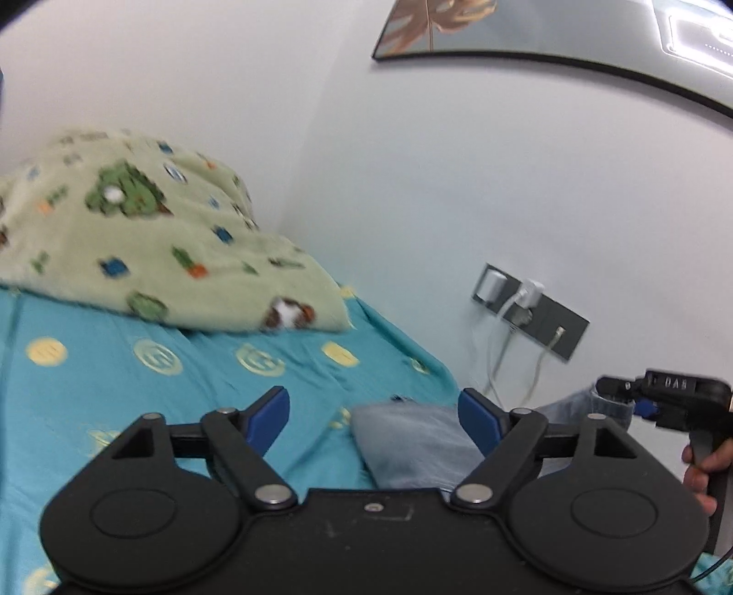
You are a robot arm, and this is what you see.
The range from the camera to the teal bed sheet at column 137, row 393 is 35 centimeters.
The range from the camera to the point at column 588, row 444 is 7 centimeters.
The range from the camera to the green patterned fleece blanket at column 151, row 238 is 53 centimeters.
